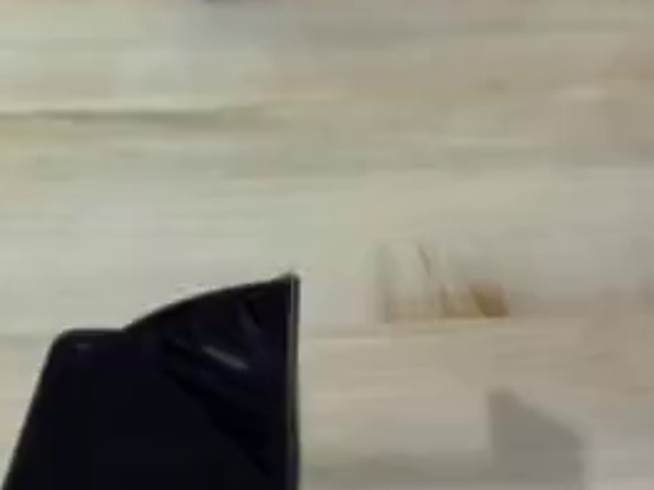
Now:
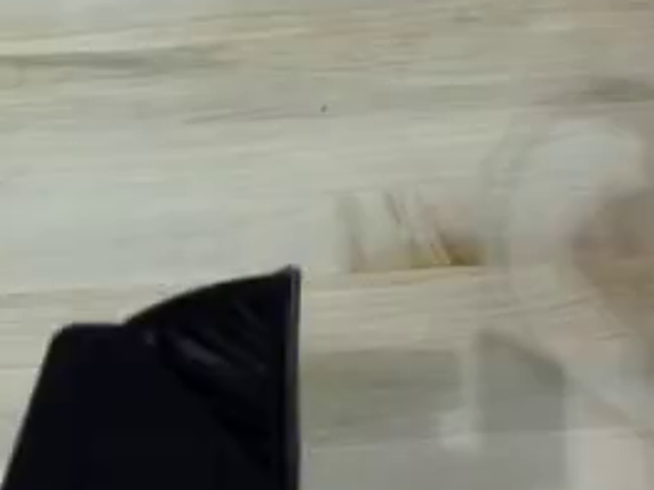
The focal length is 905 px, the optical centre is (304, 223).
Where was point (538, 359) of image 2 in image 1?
[568, 411]
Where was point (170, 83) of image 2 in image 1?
[216, 139]
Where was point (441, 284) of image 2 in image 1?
[469, 334]
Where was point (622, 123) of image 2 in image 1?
[649, 185]
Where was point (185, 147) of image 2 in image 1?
[227, 199]
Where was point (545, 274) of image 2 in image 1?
[575, 329]
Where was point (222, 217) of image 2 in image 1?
[261, 265]
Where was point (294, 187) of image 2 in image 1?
[331, 239]
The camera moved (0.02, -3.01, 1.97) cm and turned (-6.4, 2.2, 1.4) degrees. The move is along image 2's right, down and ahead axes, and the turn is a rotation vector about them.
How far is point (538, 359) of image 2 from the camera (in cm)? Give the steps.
Match in image 1: (568, 411)
Lens distortion: small
Without the rotation = (568, 411) rotated by (6.4, -2.2, -1.4) degrees = (530, 300)
Shift in y = 300 - 359 = -59 px
Pixels from centre = 300 - 223 = 77 px
Depth = (focal length · move down - pixels from centre · move ahead) / shift = (905 · (-3.01) - 77 · 1.97) / (-59) = (-2724.05 - 151.69) / (-59) = -2875.74 / (-59) = 48.7 cm
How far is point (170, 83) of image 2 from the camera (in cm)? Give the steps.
Match in image 1: (216, 139)
Lens distortion: small
Without the rotation = (216, 139) rotated by (6.4, -2.2, -1.4) degrees = (176, 38)
Shift in y = 38 - 83 = -45 px
Pixels from centre = 38 - 223 = -185 px
Depth = (focal length · move down - pixels from centre · move ahead) / shift = (905 · (-3.01) - (-185) · 1.97) / (-45) = (-2724.05 - (-364.45)) / (-45) = -2359.6 / (-45) = 52.4 cm
